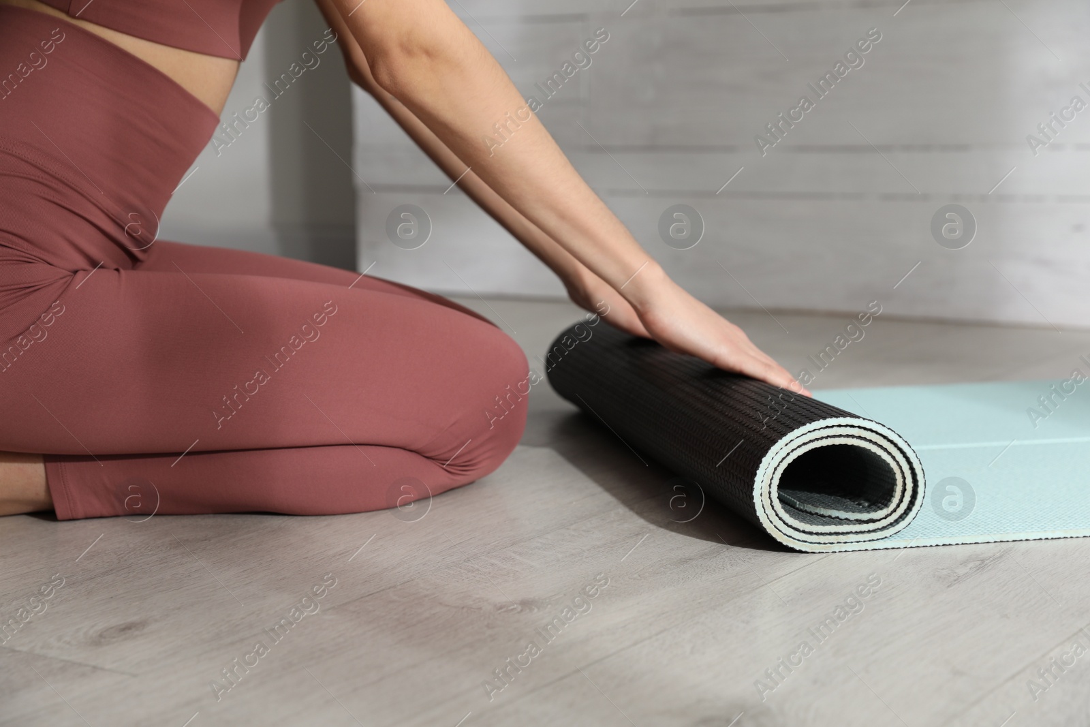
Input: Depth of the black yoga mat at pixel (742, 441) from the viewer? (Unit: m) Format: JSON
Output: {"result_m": 1.42}
